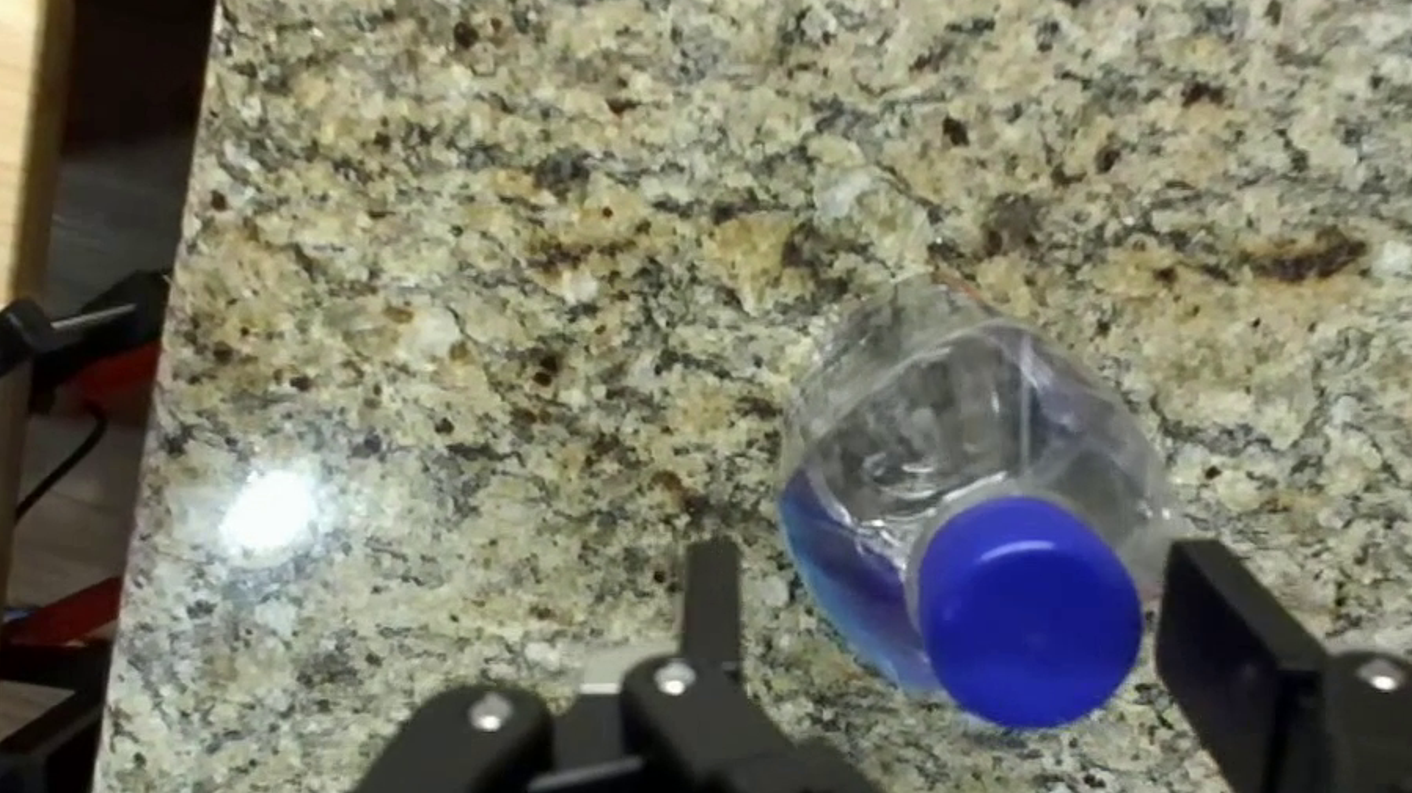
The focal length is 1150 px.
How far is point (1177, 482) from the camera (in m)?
0.333
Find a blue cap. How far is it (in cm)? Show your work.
Position in the image: (1031, 611)
Endpoints: (973, 507), (1078, 717)
Span in pixels = sqrt((1078 - 973)**2 + (717 - 507)**2) = 235 px
Physical span ~ 3.2 cm
Depth = focal length * physical span / span in pixels = 1150 * 3.2 / 235 = 15.7 cm
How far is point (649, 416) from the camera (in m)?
0.334
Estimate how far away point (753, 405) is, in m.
0.332
